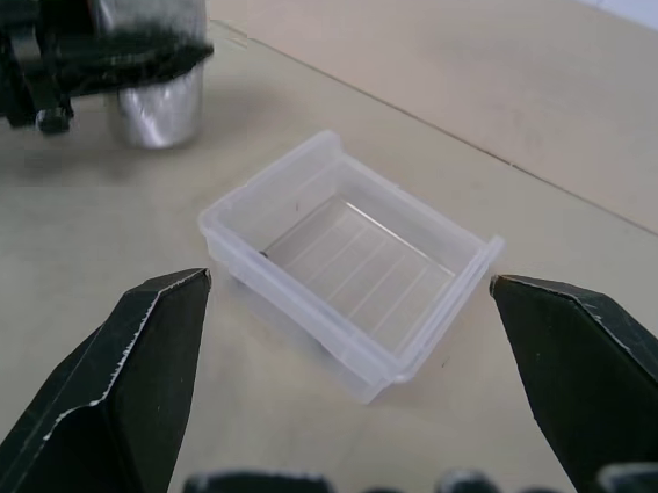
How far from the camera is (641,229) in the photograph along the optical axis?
31.4 cm

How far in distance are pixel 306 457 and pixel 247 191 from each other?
125 mm

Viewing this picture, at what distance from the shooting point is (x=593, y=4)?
53.1 centimetres

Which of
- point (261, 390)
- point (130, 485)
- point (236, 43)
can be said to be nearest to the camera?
point (130, 485)

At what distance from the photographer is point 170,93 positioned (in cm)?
24.4

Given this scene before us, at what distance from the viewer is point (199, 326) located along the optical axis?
0.318 feet

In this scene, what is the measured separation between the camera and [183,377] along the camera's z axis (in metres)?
0.08

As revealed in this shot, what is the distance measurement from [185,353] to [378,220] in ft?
0.63

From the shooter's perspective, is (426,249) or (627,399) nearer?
(627,399)

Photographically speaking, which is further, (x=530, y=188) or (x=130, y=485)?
(x=530, y=188)

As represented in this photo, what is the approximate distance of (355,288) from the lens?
231 millimetres

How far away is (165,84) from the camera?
23.4 centimetres

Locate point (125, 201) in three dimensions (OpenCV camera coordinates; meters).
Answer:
(-0.109, -0.024, 0.241)

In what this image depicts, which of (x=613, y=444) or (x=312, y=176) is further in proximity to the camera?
(x=312, y=176)

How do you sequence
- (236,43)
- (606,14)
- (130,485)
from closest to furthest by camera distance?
1. (130,485)
2. (236,43)
3. (606,14)

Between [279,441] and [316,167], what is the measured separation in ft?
0.50

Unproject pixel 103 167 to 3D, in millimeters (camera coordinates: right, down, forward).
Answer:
(-127, -44, 253)

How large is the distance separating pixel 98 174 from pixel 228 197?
8.5 cm

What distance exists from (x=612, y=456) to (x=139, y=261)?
20.4cm

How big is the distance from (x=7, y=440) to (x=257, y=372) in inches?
5.77

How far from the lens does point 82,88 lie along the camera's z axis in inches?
8.17

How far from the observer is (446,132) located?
34.0 cm

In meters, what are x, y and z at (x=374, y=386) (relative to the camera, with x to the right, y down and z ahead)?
(0.019, 0.059, 0.192)
